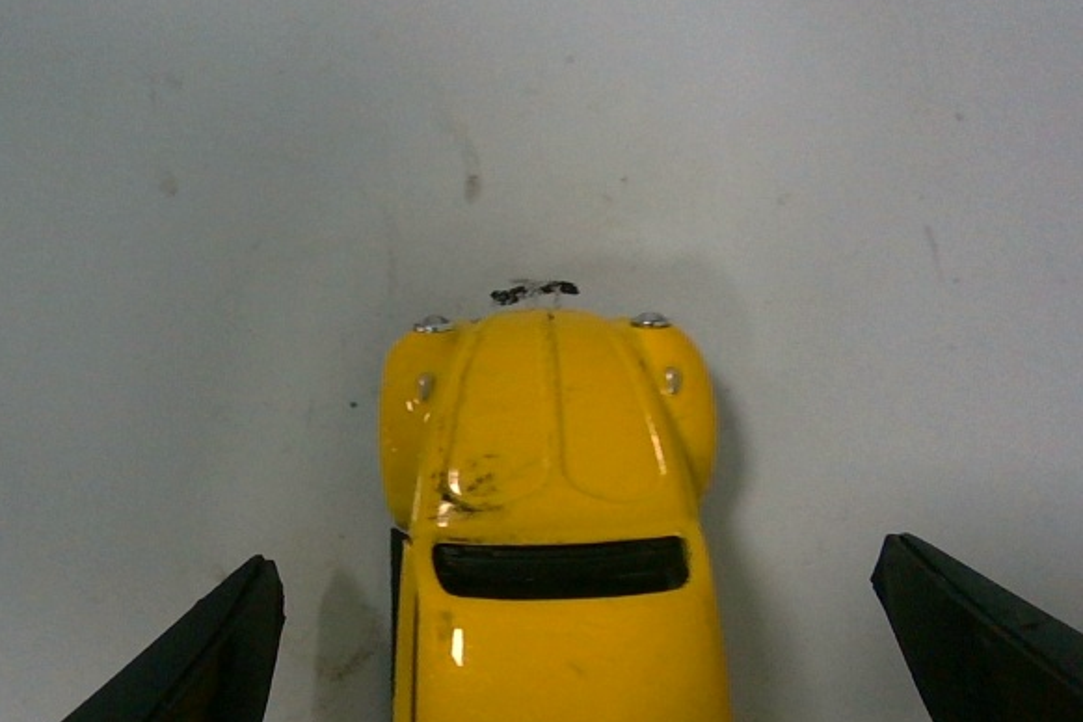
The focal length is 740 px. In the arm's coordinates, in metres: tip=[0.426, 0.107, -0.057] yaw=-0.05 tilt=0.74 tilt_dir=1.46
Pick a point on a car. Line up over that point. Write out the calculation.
Car: at (551, 574)
Spot straight below the gripper: (546, 562)
Offset right in the image ~ -0.002 m
Offset up in the image ~ -0.002 m
Image right, in the arm's axes = (cos(yaw), sin(yaw)) = (cos(-0.05), sin(-0.05)) = (0.999, -0.050)
Image up, in the arm's axes = (-sin(yaw), cos(yaw)) = (0.050, 0.999)
Move = offset right * image right + offset up * image up = -0.002 * (0.999, -0.050) + (-0.002) * (0.050, 0.999) = (-0.002, -0.002) m
Target = tip + move = (0.426, 0.107) + (-0.002, -0.002) = (0.424, 0.105) m
Length of the move = sqrt((-0.002)**2 + (-0.002)**2) = 0.003 m
Lined up to begin with (within 0.02 m)? 0.003 < 0.02, so yes
